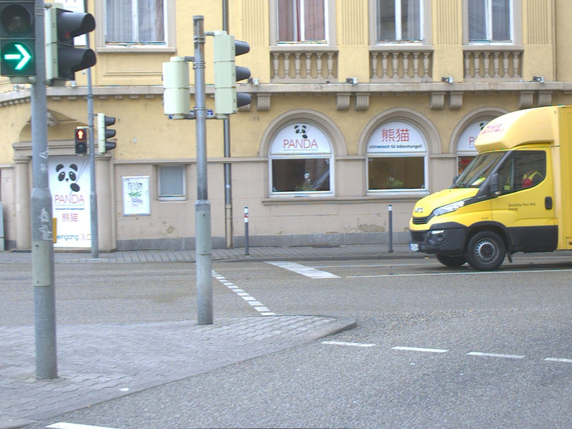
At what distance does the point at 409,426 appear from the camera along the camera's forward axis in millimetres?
7880

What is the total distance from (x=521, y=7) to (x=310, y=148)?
238 inches

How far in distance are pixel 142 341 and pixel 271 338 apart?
128 centimetres

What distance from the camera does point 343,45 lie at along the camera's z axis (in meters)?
28.4

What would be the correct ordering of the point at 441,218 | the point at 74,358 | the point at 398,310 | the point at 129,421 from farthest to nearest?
the point at 441,218 → the point at 398,310 → the point at 74,358 → the point at 129,421

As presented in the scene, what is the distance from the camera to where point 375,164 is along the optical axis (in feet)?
95.5

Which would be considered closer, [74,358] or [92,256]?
[74,358]

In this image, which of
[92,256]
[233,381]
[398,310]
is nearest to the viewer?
[233,381]

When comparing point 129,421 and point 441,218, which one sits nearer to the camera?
point 129,421

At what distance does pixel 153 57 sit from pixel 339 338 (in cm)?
1713

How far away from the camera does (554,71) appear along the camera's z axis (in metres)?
29.2

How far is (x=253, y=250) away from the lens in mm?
27641

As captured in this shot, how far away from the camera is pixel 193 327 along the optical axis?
12578 millimetres

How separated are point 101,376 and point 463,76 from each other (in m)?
20.7

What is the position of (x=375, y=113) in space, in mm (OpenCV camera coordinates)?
(2107, -2371, 28895)

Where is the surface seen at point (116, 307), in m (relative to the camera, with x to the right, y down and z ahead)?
(-2.12, 1.15, 15.26)

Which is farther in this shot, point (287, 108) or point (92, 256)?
point (287, 108)

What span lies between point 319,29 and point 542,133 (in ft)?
29.9

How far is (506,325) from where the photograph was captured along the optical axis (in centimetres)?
1313

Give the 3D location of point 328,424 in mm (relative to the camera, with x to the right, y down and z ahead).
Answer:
(275, 1348, 7933)

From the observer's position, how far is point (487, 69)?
29.1 m

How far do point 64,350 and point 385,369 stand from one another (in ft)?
9.02

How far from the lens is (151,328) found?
41.4 ft
